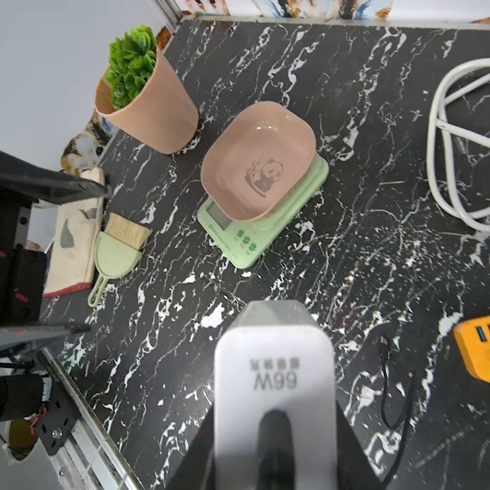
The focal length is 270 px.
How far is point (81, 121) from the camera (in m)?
0.63
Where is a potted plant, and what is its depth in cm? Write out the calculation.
Location: (141, 99)
Edges: (105, 118), (177, 77)
Span in the image = sqrt((177 - 105)^2 + (118 - 77)^2) = 83 px
True span ≈ 12.9 cm
Distance from the camera = focal length * true span / span in the image = 270 * 12.9 / 83 = 42.0 cm
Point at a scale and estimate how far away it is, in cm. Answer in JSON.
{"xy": [242, 239], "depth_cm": 38.6}
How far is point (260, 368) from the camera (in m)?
0.06
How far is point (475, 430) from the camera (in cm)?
25.1
